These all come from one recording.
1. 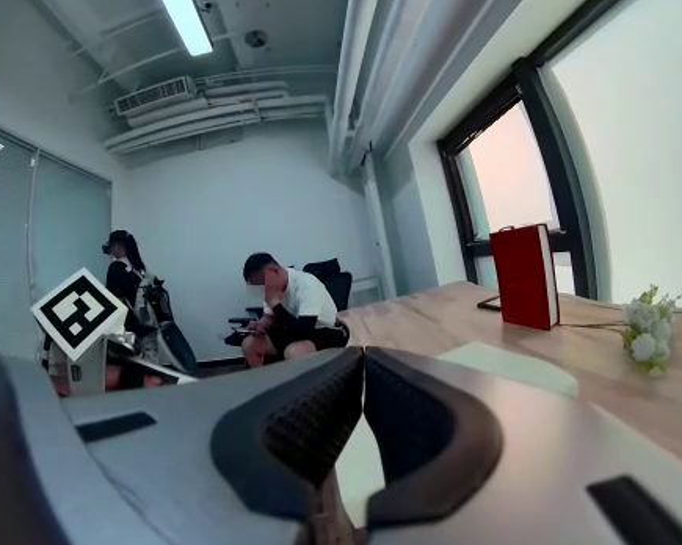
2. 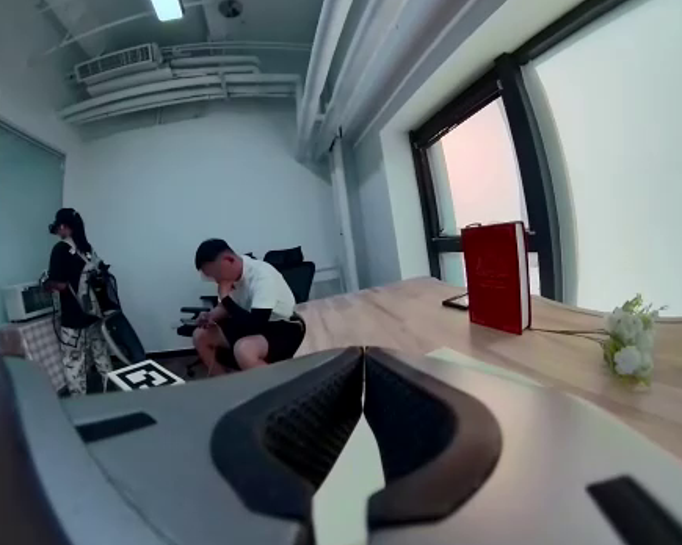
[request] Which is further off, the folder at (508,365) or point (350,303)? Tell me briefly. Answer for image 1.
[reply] Probably point (350,303).
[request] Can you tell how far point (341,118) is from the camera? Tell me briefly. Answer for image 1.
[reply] I'd estimate 1.44 meters.
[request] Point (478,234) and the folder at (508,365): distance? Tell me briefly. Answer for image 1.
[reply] Around 1.48 meters.
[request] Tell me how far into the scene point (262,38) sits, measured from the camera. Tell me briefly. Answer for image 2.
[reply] Roughly 1.77 meters.
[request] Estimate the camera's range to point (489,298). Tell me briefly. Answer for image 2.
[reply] It's roughly 0.56 meters from the lens.
